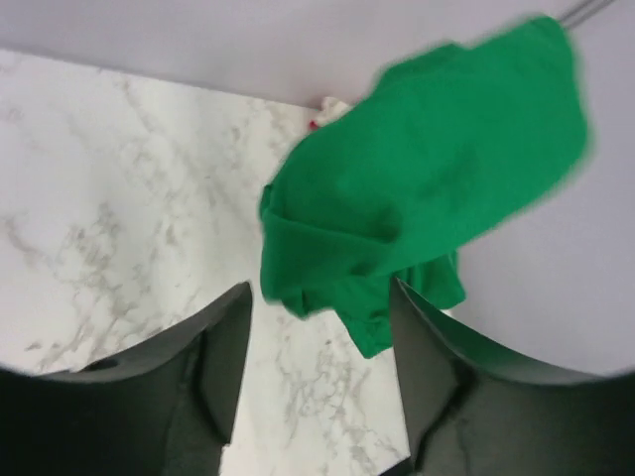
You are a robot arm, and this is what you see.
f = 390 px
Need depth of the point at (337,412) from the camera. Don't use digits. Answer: sixty-three centimetres
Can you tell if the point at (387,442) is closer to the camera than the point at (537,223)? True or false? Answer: true
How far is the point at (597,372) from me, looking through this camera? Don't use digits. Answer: seventy-three centimetres
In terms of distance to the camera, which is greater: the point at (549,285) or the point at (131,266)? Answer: the point at (549,285)
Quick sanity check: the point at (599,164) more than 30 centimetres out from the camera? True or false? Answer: true
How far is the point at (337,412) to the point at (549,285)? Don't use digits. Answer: fifty centimetres
